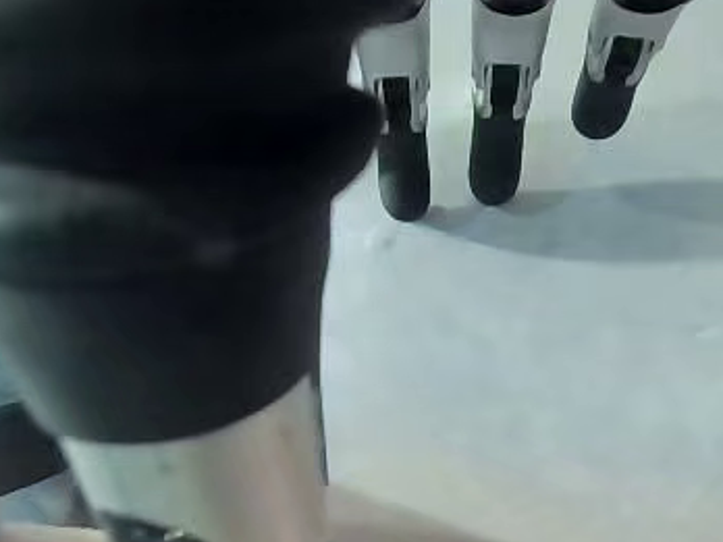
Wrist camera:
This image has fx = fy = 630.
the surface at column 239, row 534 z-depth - 74 mm
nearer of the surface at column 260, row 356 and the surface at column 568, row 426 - The surface at column 260, row 356
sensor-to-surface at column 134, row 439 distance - 66 mm
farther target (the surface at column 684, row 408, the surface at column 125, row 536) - The surface at column 684, row 408
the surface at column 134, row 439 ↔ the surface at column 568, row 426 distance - 136 mm
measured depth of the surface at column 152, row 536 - 72 mm
